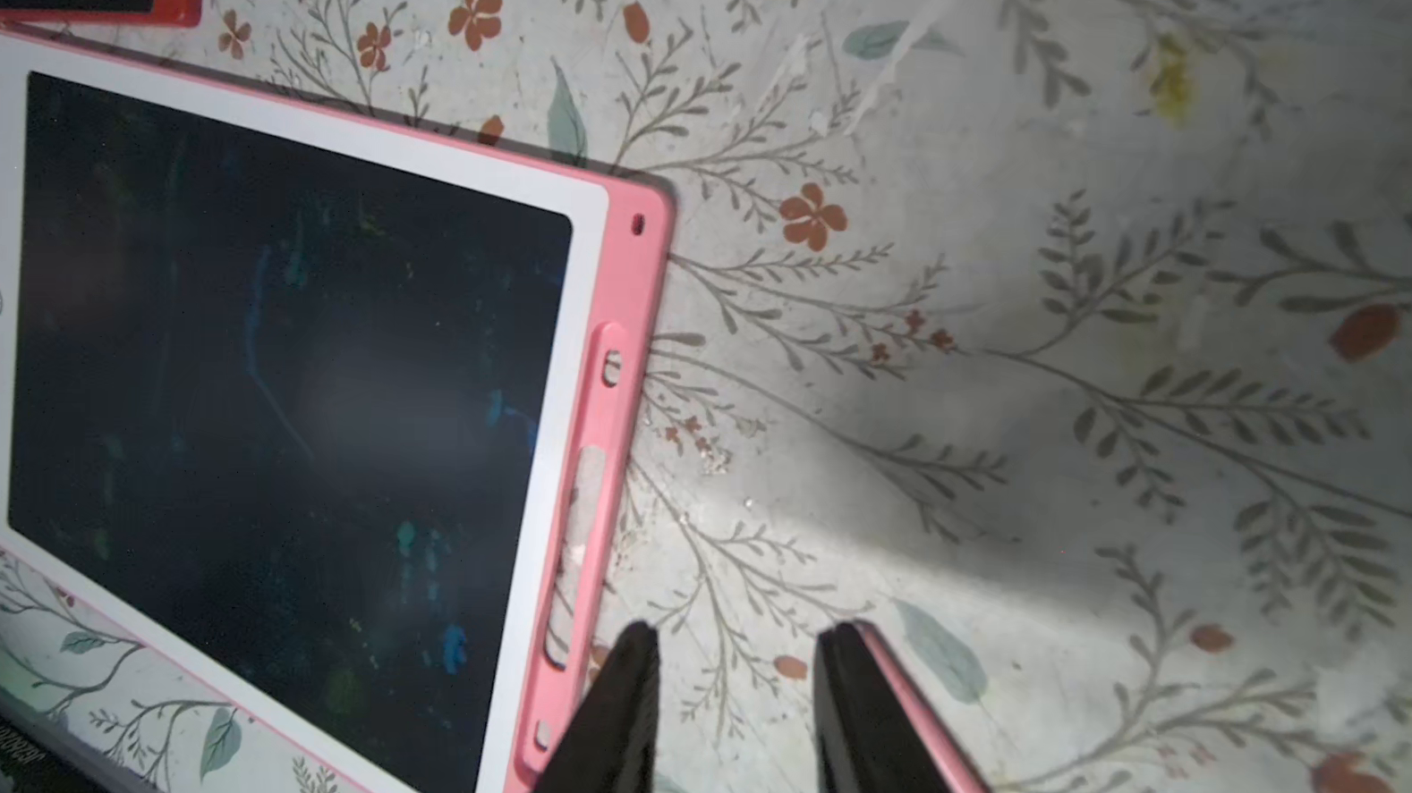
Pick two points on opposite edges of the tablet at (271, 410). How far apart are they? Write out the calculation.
Actual size ≈ 18.6 cm
Edges: (205, 683), (344, 116)
Size in the image = √((344 - 205)² + (683 - 116)²) = 584 px
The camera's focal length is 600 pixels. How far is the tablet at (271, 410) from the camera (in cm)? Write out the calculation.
Distance = focal length × actual size / size in the image = 600 × 18.6 / 584 = 19.1 cm
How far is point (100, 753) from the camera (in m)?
0.23
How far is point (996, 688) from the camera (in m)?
0.13
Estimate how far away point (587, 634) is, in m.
0.16
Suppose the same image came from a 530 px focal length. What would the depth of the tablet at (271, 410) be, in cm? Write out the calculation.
Distance = focal length × actual size / size in the image = 530 × 18.6 / 584 = 16.9 cm
